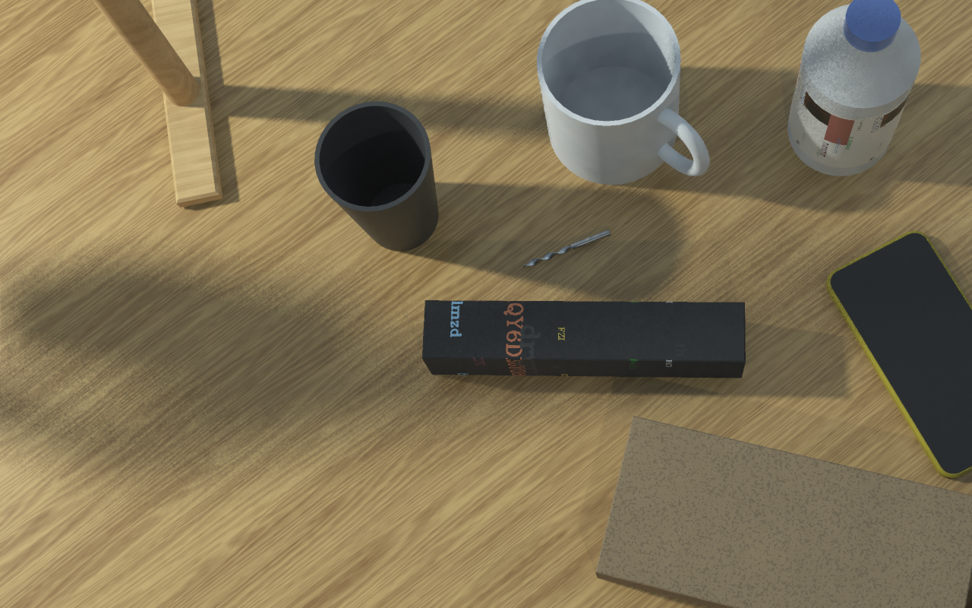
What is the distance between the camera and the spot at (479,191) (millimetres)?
985mm
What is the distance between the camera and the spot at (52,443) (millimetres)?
969mm
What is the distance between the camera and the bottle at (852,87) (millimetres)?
848mm
